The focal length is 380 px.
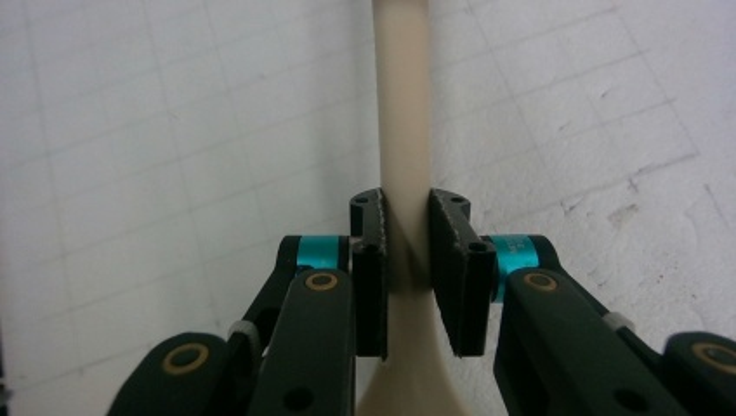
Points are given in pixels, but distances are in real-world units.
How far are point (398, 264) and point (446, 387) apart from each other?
0.111 ft

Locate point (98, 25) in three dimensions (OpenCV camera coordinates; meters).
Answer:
(-0.107, -0.073, 0.149)

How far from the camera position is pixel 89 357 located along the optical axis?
0.123 metres

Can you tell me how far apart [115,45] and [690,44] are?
21.0 centimetres

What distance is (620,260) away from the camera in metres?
0.116

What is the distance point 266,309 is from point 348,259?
0.019 meters

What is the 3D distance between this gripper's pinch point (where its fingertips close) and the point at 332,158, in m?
0.036

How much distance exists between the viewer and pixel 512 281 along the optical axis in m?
0.065

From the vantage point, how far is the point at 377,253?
2.80 inches

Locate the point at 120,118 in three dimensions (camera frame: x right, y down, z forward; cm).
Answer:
(-9.2, -3.3, 14.0)

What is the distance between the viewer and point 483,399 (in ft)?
0.346

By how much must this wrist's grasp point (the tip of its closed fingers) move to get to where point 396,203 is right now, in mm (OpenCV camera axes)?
(-1, -8, -15)

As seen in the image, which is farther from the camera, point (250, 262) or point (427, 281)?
point (250, 262)

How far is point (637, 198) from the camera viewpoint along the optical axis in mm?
120

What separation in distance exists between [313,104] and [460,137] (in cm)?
5.3

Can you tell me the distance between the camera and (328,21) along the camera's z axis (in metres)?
0.141

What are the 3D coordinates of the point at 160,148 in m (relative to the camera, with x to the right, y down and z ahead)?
(-0.075, -0.022, 0.136)

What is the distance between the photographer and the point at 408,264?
0.094 meters

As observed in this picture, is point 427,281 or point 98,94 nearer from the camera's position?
point 427,281

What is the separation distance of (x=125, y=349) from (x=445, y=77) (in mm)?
141

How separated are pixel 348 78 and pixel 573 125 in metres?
0.079

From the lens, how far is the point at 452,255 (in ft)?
0.255

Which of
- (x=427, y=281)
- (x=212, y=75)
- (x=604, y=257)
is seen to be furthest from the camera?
(x=212, y=75)

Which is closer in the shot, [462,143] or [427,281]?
[427,281]

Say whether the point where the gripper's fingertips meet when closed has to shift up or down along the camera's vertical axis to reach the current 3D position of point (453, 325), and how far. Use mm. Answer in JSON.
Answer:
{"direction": "down", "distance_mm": 17}

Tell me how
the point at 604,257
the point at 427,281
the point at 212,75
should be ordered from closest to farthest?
the point at 427,281, the point at 604,257, the point at 212,75

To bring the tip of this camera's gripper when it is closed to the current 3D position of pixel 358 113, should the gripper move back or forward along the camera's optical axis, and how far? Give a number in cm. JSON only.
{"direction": "forward", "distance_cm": 2.0}
